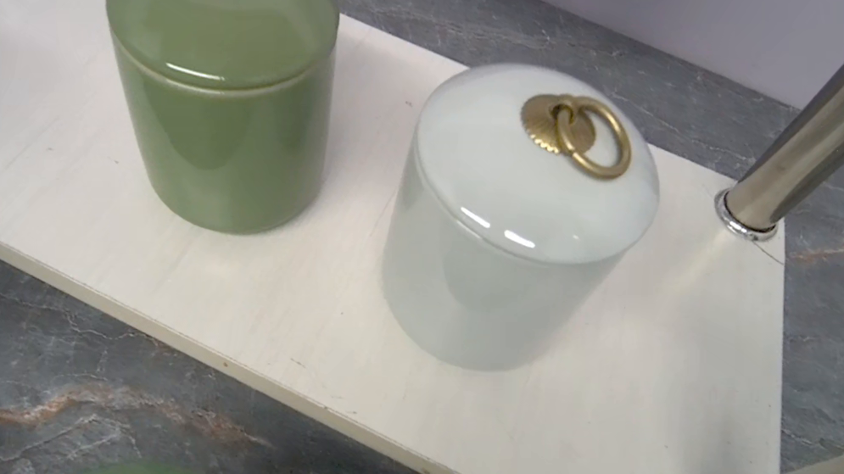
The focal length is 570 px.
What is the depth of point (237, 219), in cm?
22.6
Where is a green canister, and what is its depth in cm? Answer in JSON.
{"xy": [221, 9], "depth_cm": 17.4}
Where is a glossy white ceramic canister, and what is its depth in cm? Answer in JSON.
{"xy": [521, 207], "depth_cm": 15.5}
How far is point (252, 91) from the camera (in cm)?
17.7
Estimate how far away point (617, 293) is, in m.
0.25
